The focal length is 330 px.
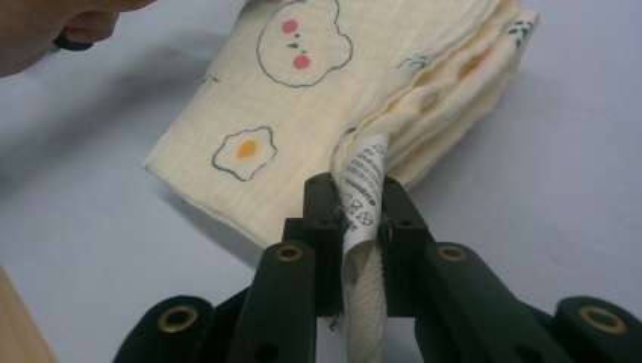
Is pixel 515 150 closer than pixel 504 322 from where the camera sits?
No

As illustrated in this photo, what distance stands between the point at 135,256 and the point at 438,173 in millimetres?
161

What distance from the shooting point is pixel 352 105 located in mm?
127

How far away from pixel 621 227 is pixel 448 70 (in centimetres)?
8.4

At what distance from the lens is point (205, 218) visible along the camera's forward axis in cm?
17.4

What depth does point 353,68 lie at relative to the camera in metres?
0.138

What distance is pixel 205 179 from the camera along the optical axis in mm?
144

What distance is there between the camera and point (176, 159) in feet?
0.530

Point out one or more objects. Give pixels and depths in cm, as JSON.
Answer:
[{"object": "cloth", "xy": [318, 97], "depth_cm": 13.9}]

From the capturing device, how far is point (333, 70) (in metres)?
0.143

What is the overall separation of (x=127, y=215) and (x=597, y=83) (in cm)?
24.6

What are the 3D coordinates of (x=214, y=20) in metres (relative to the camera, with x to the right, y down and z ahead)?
(-0.084, -0.128, 0.259)

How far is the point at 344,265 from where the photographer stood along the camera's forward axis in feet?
0.268

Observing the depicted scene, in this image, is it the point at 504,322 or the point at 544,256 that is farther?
the point at 544,256

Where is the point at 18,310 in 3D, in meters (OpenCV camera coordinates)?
(-0.166, 0.072, 0.181)

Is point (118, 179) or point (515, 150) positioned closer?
point (515, 150)

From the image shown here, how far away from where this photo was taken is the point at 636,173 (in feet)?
0.399

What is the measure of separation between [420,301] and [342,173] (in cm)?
3.9
